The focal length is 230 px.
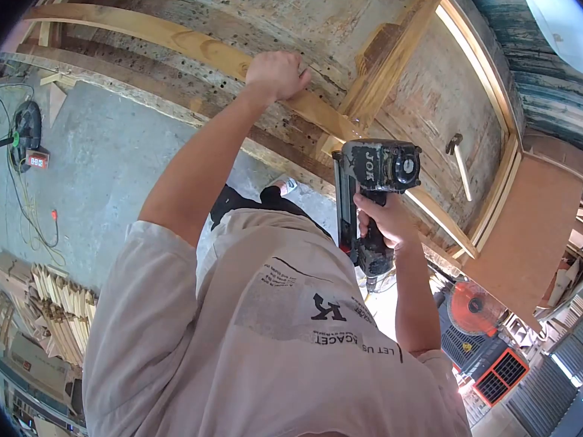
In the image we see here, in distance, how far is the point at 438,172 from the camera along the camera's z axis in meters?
0.692

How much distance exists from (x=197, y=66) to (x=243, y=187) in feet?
2.855

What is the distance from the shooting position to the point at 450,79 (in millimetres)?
550

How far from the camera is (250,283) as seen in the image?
24.8 centimetres

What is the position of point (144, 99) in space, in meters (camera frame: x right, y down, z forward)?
(-0.306, -0.248, 0.356)

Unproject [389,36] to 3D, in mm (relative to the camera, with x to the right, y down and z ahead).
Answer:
(236, -464, 401)

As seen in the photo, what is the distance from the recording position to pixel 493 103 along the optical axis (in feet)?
2.038

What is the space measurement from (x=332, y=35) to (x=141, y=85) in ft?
1.421

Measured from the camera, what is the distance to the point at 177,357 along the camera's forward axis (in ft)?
0.469

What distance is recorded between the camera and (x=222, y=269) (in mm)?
260

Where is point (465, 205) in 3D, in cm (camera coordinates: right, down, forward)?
(78.1, -6.4, 81.9)

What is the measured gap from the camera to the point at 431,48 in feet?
1.587

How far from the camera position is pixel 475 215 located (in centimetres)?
87.9

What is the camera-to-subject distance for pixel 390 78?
0.403m

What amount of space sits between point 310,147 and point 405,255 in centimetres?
32.2

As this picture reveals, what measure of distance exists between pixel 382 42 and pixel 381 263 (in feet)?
1.705

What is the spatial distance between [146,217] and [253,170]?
3.492 ft

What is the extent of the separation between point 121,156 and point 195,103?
36.55 inches
